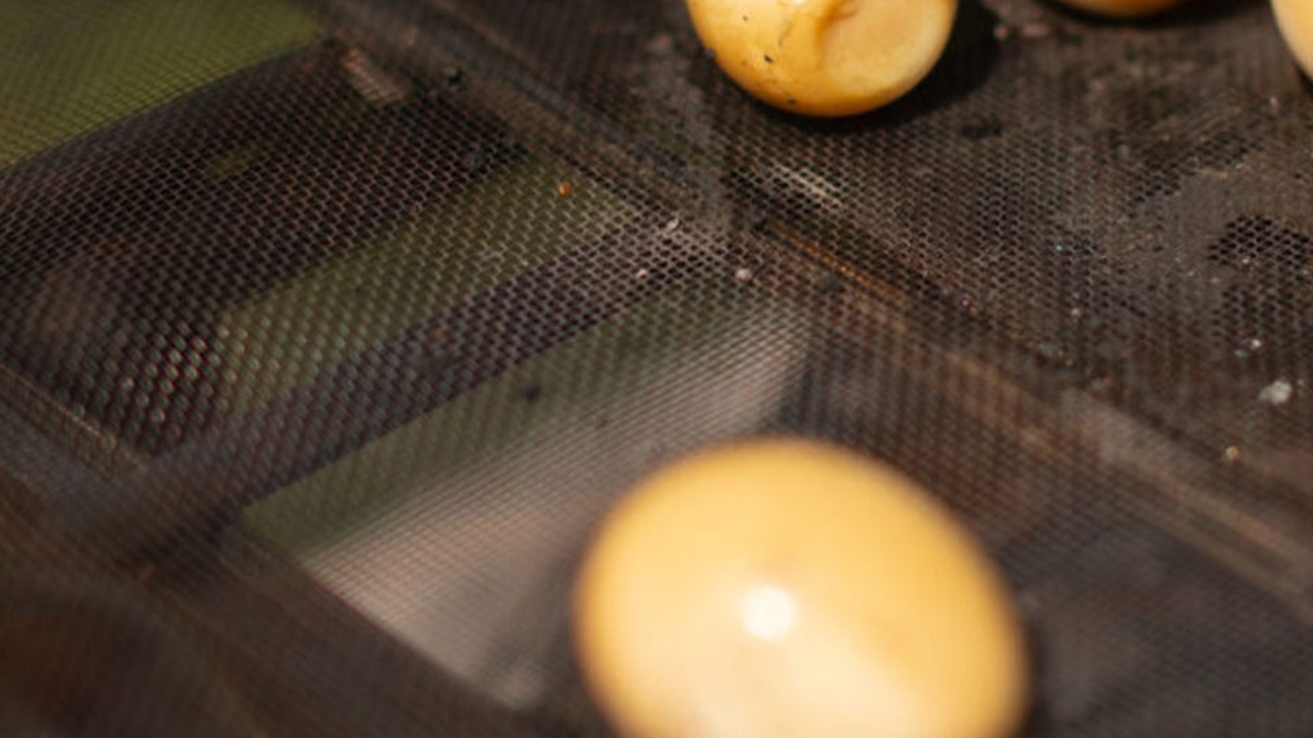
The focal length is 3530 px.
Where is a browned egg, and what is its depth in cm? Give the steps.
Location: (796, 635)
Edges: (583, 567), (1023, 699)
Span in pixels = √((1023 - 583)² + (699 - 567)²) = 459 px
True span ≈ 3.2 cm
Distance from the camera = focal length × true span / span in pixels = 3530 × 3.2 / 459 = 24.6 cm
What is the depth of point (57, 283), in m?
0.277
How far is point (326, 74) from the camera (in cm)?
29.6
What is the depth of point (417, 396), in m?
0.268
